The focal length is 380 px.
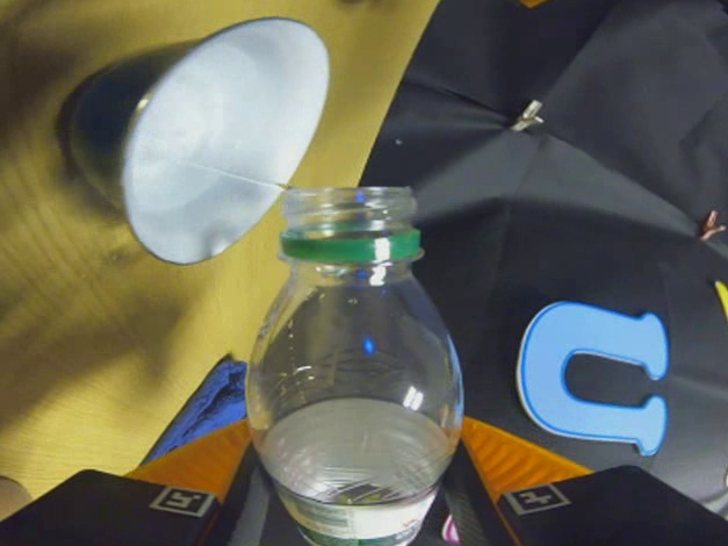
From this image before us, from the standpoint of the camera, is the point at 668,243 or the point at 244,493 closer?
the point at 244,493

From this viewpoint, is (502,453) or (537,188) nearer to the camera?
(502,453)

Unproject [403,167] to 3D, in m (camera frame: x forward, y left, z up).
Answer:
(0.641, -0.072, 0.216)

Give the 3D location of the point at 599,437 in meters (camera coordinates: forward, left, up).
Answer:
(0.408, -0.347, -0.270)

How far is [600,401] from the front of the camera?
452mm

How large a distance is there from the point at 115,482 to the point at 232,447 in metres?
0.044

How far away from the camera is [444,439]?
3.71 inches

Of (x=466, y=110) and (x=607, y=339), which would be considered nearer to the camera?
(x=607, y=339)

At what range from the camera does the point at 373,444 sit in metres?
0.088

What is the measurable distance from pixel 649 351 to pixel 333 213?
663 millimetres

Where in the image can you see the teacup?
[214, 136]

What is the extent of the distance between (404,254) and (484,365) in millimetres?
457

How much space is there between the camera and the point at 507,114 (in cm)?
60.4

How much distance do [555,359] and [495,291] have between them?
0.514ft

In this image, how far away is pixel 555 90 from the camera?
577 millimetres

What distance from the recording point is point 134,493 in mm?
63

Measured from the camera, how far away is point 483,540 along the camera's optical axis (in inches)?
2.47

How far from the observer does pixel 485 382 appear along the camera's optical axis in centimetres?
46.8
